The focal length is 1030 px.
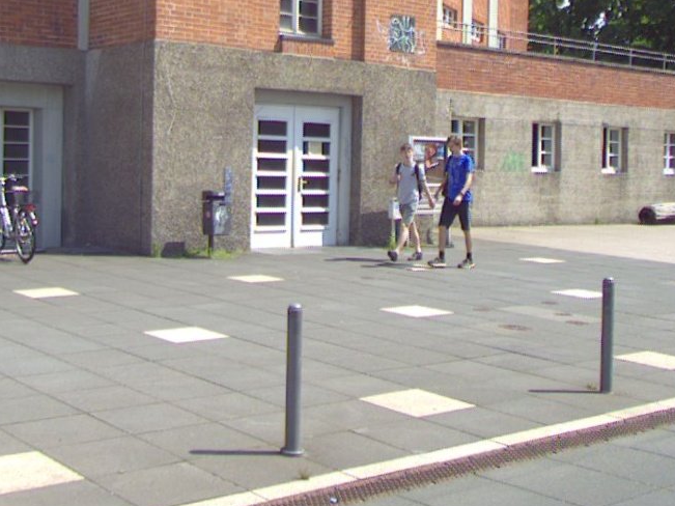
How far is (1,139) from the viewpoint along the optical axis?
1628 cm

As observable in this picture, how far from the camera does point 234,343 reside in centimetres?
867

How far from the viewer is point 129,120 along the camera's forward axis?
1531cm

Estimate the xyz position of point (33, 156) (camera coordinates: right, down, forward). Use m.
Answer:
(-5.06, -1.54, 16.65)

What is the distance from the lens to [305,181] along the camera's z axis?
20.7 m

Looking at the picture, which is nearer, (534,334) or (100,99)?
(534,334)

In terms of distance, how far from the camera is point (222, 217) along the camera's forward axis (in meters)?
15.1

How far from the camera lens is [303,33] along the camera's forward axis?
56.0 feet

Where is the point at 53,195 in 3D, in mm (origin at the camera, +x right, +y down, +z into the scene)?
(-4690, -899, 16551)

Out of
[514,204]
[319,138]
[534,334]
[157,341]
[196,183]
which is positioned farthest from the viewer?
[514,204]

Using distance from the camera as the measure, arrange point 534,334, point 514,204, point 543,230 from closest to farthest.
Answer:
point 534,334 → point 543,230 → point 514,204

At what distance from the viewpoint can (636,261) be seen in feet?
55.7

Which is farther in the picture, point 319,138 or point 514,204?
point 514,204

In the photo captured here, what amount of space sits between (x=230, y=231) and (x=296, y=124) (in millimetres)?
2320

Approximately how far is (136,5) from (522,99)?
12451 mm

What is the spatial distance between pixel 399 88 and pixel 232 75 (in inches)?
144

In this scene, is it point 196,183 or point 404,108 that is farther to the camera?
point 404,108

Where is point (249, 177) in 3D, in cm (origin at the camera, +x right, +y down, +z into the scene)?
(-140, -114, 1604)

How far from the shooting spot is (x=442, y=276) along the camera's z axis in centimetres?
1383

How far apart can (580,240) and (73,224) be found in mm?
10015

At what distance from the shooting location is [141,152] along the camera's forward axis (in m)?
15.1

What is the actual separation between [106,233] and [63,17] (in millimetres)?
3413

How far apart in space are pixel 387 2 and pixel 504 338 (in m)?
9.72
